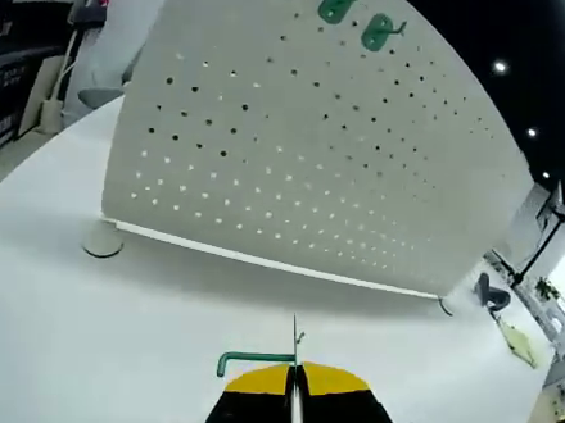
Guess how far the spot at (329, 222) is from the lens. In centimetres, please. Just the number.
34.7
In terms of distance to the camera, which is greater: the spot at (295, 57) or the spot at (130, 403)?
spot at (295, 57)
Could you estimate how far the spot at (209, 392) is from the camera, in centimetres? Just the number.
17.9
How much distance lies between the spot at (329, 222) and the spot at (209, 392), point to point, in centimetres? Just the number.
24.5
Hey, which is nearer the camera, the spot at (197, 72) or the spot at (426, 274)?
spot at (197, 72)
quick q: the spot at (193, 246) under 70 cm from the cam? (yes/no)
yes
Between the spot at (426, 274) and the spot at (193, 246), how far is it, in centimetres? Just the number.
43.9
